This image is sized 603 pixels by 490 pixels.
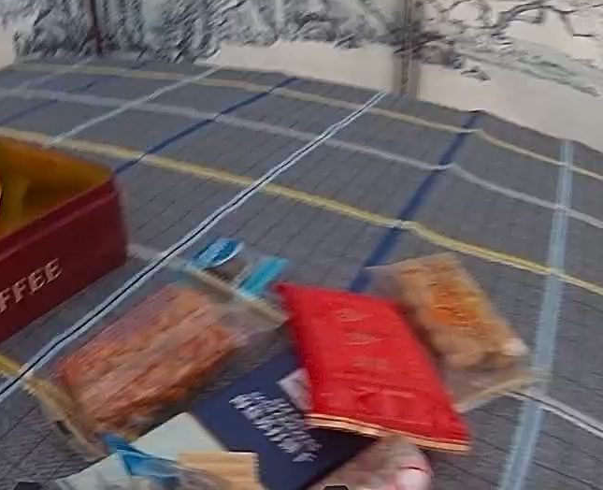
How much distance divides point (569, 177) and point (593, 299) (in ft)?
0.624

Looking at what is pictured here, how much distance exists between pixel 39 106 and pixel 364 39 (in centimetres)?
42.0

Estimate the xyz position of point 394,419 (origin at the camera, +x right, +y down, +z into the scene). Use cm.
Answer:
(3.4, 6.0, 19.5)

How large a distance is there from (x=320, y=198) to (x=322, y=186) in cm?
2.1

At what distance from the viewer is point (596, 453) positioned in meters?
0.219

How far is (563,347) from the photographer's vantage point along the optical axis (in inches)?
10.94

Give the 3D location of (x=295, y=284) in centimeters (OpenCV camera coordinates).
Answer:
(-0.3, 1.9, 27.8)

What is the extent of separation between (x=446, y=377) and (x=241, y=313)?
95 mm

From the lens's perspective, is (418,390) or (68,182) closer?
(418,390)

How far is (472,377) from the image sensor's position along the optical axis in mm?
241

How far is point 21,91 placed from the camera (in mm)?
643

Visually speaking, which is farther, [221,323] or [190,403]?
[221,323]

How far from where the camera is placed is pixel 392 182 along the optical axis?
0.422 meters

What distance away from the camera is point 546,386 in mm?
252

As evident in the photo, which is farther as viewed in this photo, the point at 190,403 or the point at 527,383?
the point at 527,383

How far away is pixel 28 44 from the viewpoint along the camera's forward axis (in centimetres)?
92.4

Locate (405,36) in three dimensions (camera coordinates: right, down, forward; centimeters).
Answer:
(14.4, -27.4, 71.8)

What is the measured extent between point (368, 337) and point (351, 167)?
0.734 feet

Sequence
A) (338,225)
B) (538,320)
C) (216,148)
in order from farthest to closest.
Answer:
(216,148) > (338,225) > (538,320)

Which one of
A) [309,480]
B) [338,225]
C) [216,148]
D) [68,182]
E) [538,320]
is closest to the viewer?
[309,480]

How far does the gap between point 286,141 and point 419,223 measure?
0.158 m

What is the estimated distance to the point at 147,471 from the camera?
176mm

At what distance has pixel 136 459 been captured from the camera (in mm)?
182
